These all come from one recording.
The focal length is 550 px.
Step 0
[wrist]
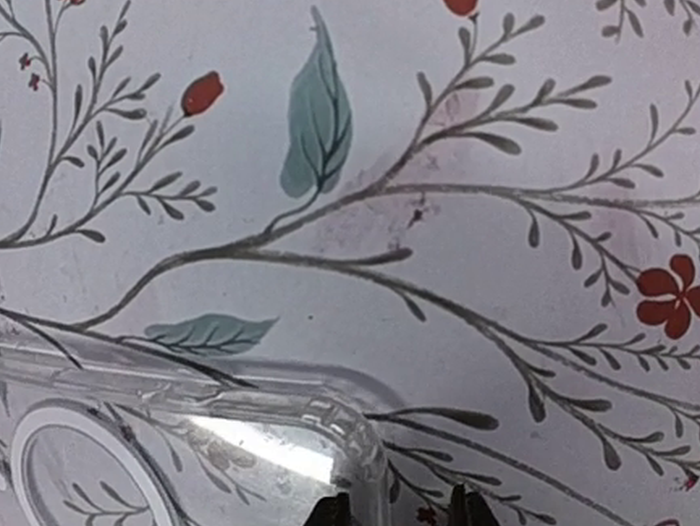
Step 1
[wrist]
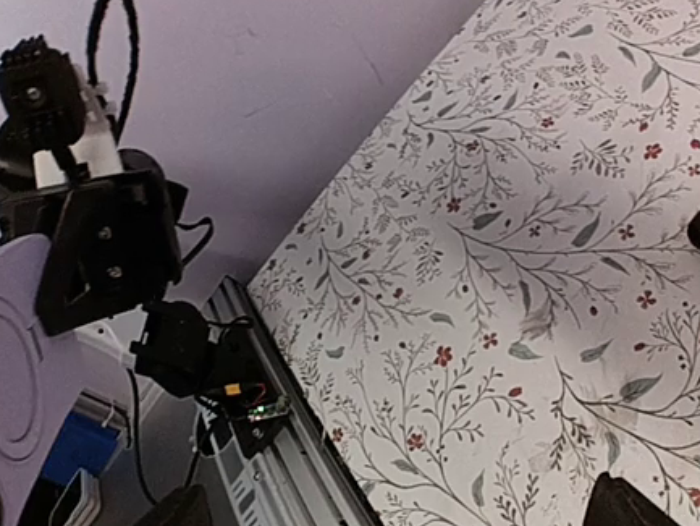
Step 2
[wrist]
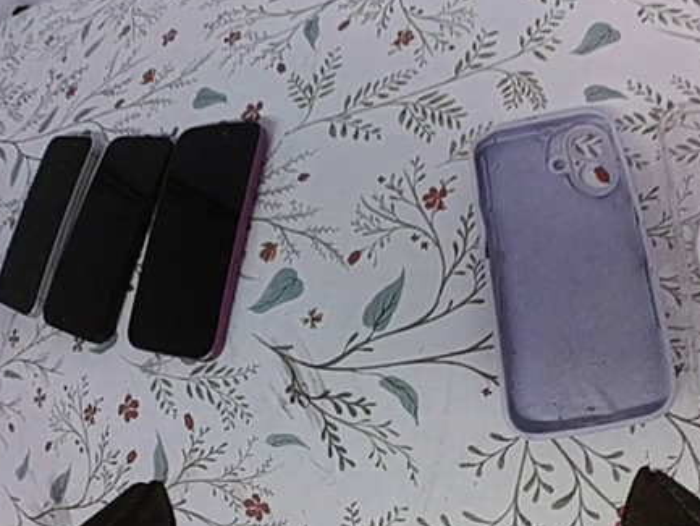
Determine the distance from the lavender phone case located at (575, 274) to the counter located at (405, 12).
~20.0 cm
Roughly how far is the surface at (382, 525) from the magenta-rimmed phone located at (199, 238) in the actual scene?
~18.7 cm
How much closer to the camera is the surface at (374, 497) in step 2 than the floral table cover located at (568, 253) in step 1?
18.1 cm
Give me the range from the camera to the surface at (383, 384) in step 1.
~49.3 cm
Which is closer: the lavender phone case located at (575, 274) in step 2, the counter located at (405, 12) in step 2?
the lavender phone case
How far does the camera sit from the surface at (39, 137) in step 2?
~44.6 cm
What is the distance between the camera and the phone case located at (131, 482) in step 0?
~11.5 cm
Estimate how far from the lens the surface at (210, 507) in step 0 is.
~11.0 cm
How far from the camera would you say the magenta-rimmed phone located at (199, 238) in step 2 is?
~31.5 cm
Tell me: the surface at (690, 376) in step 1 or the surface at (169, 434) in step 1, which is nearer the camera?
the surface at (690, 376) in step 1
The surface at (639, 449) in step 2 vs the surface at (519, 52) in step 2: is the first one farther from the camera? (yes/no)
no
